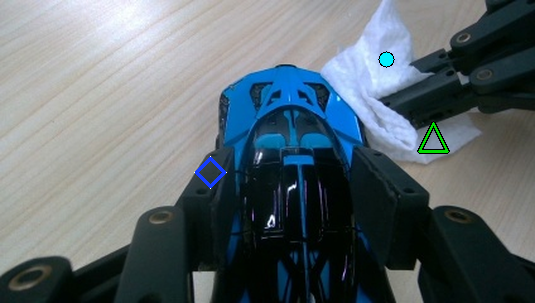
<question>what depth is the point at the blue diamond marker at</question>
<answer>8.0 cm</answer>
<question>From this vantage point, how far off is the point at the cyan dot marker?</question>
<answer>12.8 cm</answer>
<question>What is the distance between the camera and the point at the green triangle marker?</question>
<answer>14.4 cm</answer>
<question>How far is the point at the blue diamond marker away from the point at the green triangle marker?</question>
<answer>12.4 cm</answer>
